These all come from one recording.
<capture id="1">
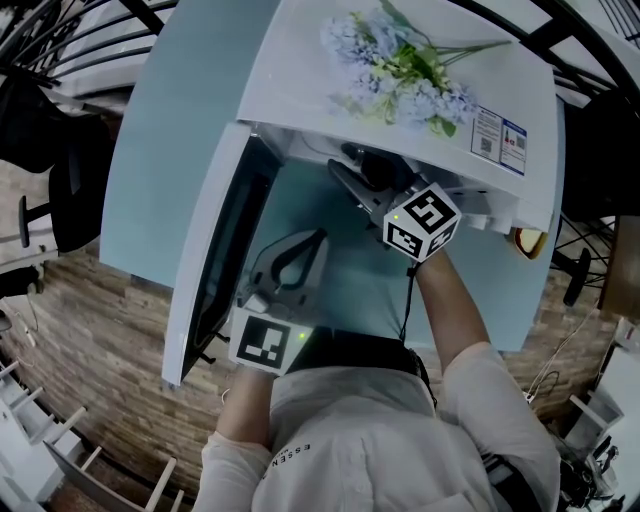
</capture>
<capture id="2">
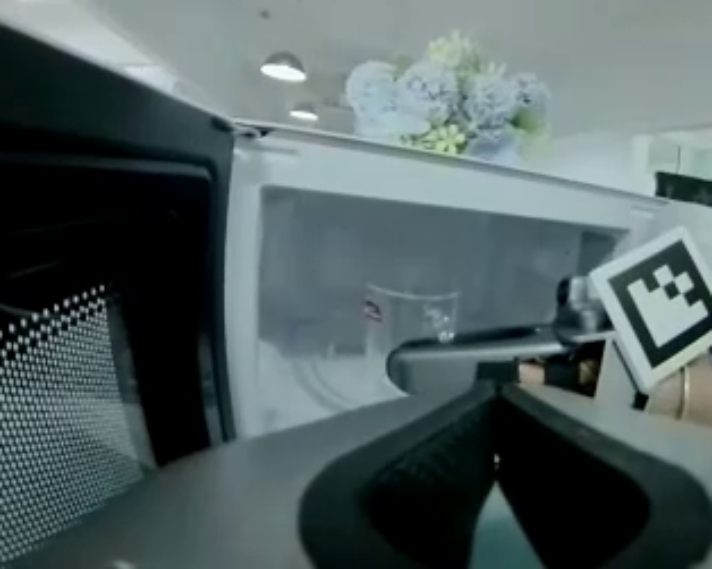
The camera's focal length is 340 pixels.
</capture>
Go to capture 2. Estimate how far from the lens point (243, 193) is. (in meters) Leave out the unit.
0.19

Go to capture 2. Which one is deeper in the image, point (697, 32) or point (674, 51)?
point (674, 51)

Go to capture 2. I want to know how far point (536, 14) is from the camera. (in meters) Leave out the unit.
2.66

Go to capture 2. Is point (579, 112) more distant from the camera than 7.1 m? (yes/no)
no

